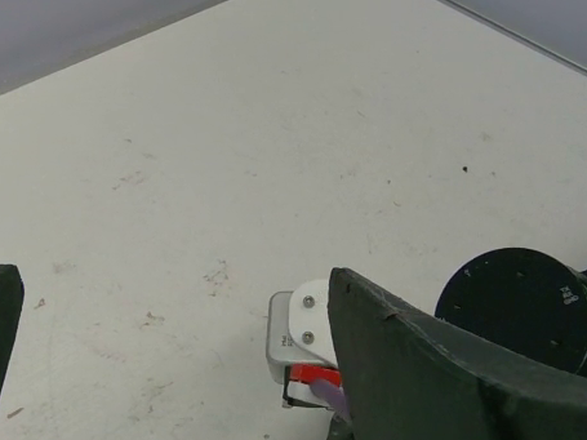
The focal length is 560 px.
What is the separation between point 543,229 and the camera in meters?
0.560

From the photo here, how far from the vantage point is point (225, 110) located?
622 millimetres

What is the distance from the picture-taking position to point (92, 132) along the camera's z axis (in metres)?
0.578

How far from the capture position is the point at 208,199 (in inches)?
21.15

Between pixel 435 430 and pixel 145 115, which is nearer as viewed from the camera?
pixel 435 430

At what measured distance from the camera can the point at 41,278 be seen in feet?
1.503

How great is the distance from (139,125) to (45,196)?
13.5cm

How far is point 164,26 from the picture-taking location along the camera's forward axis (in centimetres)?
73.6

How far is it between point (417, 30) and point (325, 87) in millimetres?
178

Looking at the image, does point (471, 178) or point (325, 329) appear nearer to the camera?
point (325, 329)

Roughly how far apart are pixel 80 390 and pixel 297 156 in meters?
0.313

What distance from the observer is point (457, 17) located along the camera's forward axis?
785mm

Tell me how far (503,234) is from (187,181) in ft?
0.978

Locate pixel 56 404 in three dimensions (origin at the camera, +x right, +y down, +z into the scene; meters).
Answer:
(-0.176, 0.138, 0.393)

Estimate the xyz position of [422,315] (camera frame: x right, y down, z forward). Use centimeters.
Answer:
(2.4, 1.8, 11.4)

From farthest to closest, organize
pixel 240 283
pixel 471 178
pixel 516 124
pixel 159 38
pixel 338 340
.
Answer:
1. pixel 159 38
2. pixel 516 124
3. pixel 471 178
4. pixel 240 283
5. pixel 338 340

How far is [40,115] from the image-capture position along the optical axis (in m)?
0.588

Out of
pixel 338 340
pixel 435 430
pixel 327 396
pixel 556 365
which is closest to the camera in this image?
pixel 435 430

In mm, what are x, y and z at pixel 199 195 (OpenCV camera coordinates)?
(-93, -24, 539)

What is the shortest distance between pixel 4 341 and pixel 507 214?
515 millimetres

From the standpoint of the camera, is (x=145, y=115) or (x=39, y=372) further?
(x=145, y=115)

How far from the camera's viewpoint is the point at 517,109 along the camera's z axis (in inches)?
26.43

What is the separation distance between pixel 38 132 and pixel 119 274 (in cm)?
21.5
